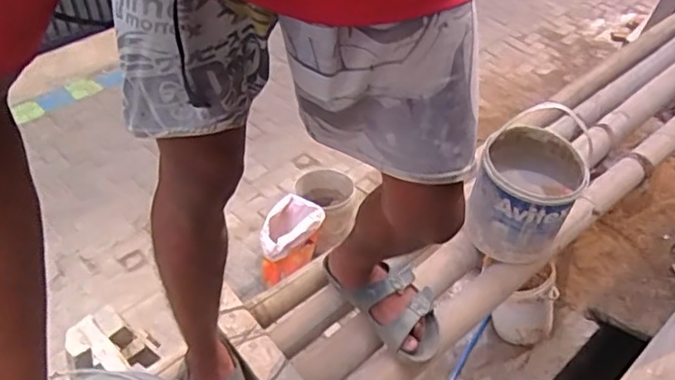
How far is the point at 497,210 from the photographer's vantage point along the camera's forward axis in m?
1.009

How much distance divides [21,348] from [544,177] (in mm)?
904

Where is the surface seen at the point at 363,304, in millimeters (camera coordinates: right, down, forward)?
(42, 186, 985)

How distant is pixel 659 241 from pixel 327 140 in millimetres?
2361

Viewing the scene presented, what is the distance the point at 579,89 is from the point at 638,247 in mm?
1452

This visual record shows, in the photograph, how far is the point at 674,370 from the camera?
1.412 ft

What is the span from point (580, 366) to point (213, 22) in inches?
95.96

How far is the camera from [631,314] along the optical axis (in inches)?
93.93

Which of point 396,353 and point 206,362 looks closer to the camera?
point 206,362

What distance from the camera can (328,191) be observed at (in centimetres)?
272.2

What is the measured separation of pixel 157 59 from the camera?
1.782ft

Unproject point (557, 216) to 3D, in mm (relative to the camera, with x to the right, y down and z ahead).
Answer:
(366, 43, 1008)

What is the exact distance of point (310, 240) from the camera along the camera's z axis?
2.497 m

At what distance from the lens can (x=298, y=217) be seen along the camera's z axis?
2445 mm

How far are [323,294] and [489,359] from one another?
59.78 inches

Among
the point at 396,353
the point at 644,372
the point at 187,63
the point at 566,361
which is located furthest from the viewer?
the point at 566,361

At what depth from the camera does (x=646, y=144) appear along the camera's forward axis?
1.294 meters

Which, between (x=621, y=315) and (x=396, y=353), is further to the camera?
(x=621, y=315)

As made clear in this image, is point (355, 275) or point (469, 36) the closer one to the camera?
point (469, 36)

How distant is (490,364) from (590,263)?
0.649m

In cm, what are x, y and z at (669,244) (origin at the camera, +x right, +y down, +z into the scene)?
(139.7, 22.9, 254.9)

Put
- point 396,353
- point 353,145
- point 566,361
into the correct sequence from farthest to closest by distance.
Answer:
1. point 566,361
2. point 396,353
3. point 353,145

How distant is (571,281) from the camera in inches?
100.13
